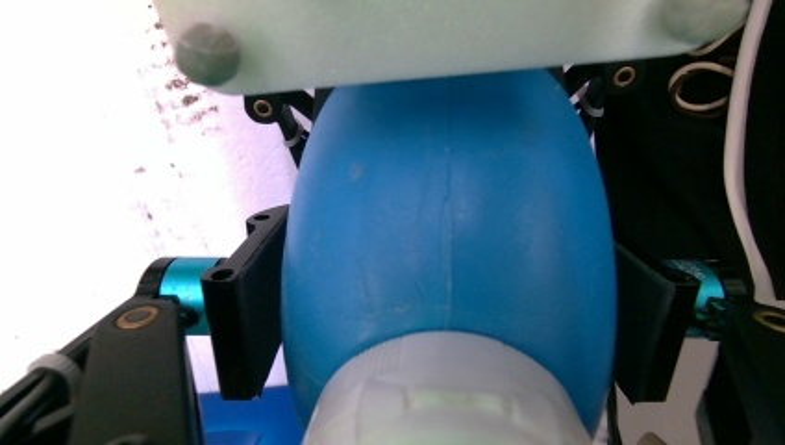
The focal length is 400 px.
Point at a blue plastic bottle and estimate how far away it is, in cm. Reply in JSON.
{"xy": [448, 234], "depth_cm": 6.4}
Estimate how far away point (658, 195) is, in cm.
33.7
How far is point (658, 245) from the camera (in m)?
0.347
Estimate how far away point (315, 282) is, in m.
0.067
